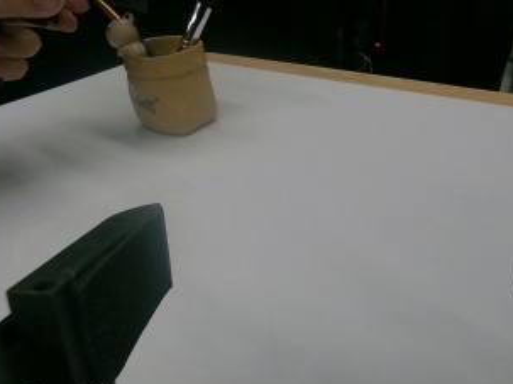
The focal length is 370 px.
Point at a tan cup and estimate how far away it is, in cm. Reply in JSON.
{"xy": [168, 76], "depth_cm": 32.5}
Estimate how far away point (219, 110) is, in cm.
40.2
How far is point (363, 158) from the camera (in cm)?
30.5
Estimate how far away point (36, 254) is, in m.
0.234
